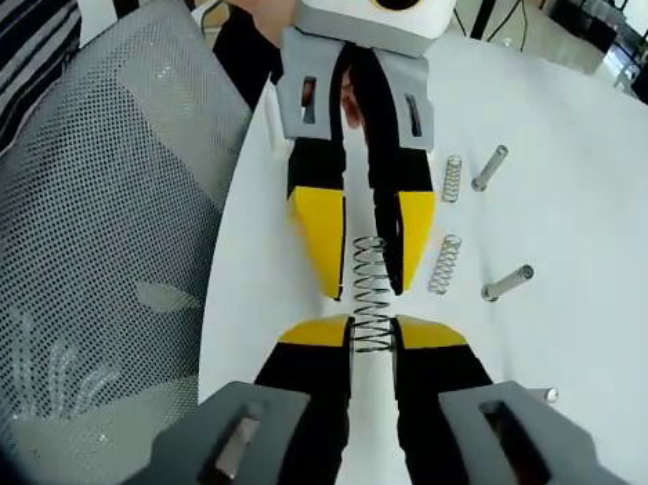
Query: Who's closer to the camera, the point at column 551, row 143 or the point at column 576, row 11?
(1) the point at column 551, row 143
(2) the point at column 576, row 11
Result: (1)
Query: Who's closer to the camera, the point at column 551, row 195 or the point at column 144, row 354?
(1) the point at column 551, row 195
(2) the point at column 144, row 354
Result: (2)
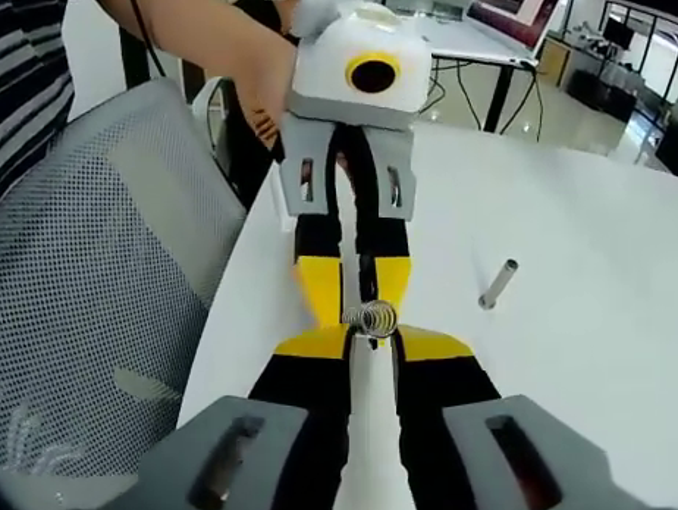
Query: Who's closer to the camera, the point at column 173, row 391 or the point at column 457, row 290?
(1) the point at column 173, row 391
(2) the point at column 457, row 290
Result: (1)
Query: Who's closer to the camera, the point at column 187, row 272 or the point at column 113, row 274?
(1) the point at column 113, row 274
(2) the point at column 187, row 272
Result: (1)
